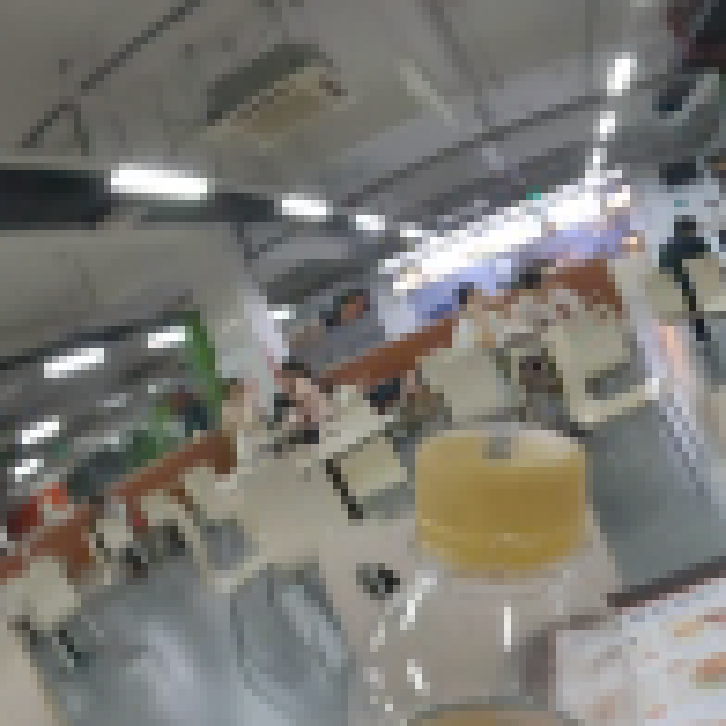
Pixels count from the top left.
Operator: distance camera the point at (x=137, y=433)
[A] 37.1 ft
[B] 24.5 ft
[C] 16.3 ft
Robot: B
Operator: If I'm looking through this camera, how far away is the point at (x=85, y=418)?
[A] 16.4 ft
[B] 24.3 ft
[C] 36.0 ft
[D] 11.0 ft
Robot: B
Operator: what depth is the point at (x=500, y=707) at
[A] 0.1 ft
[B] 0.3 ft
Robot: B
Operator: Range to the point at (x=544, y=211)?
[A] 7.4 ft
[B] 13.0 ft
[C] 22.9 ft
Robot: C
